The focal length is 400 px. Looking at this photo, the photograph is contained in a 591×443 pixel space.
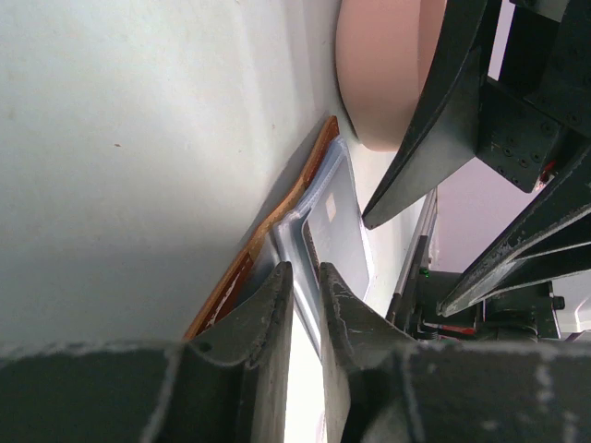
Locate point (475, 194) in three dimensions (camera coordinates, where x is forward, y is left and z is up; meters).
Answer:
(0.705, -0.325, 0.049)

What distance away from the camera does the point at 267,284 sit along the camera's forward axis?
0.386 ft

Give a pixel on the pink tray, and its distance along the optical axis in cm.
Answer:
(381,65), 19.5 cm

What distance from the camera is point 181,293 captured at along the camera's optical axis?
10.5cm

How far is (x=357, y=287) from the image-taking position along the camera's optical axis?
0.220 meters

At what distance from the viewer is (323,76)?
0.192 metres

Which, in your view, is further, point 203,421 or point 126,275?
point 126,275

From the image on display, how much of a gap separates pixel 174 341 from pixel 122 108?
2.29 inches

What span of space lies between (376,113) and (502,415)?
0.201 meters

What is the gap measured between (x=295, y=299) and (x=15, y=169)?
0.113 meters

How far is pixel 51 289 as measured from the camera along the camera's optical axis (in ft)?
0.239

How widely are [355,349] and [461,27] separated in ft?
0.491

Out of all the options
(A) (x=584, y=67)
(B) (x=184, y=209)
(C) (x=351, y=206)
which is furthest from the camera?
(C) (x=351, y=206)

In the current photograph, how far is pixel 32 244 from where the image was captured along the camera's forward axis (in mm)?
70

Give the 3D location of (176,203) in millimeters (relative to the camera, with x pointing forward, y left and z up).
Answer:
(102, 30, 5)

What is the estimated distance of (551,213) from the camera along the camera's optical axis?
0.143 m

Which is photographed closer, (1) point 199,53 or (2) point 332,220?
(1) point 199,53

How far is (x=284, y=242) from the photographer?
14.4cm
